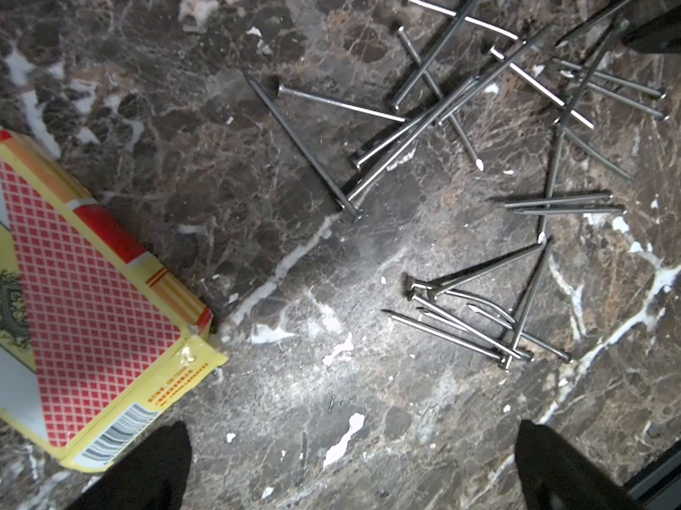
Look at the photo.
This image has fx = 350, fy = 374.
How far does the nail at (x=257, y=88) sit from the gripper fingertips? Report lengths in m. No need to be exact.
About 0.13 metres.
Does reaching the box at (x=15, y=287) mean moving the hand left or right?
Left.
How should the TCP move vertically in its camera image, up or down, to point straight at the box at (x=15, y=287)?
Up.
